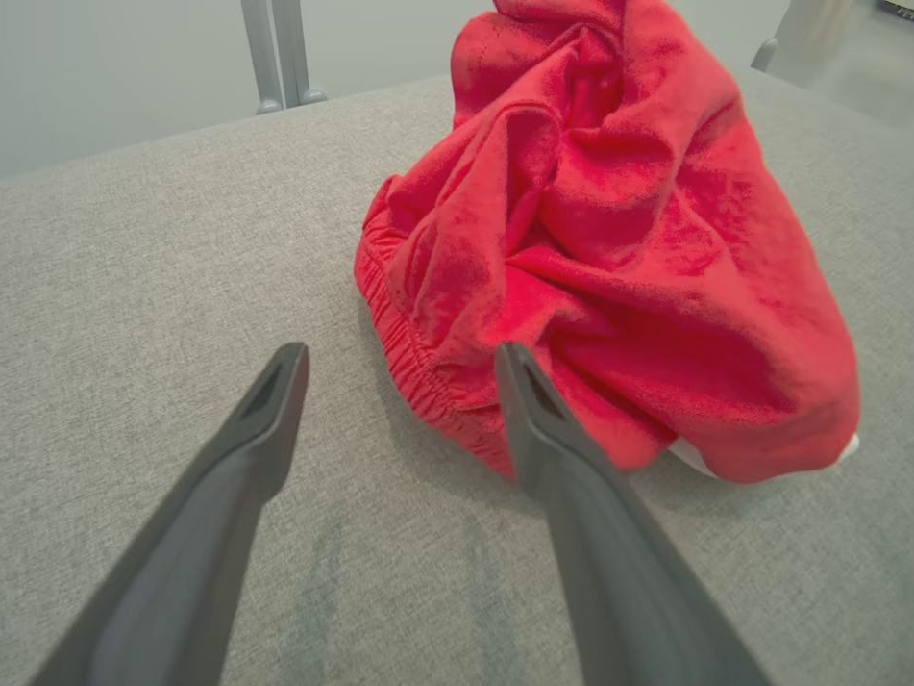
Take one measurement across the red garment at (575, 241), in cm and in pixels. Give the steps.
Real size ≈ 14.7 cm
Opposite edges: (361, 241), (807, 241)
Size in pixels = 807 - 361 = 446 px
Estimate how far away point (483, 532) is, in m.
0.16
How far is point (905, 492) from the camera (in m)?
0.18
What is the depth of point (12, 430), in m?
0.17
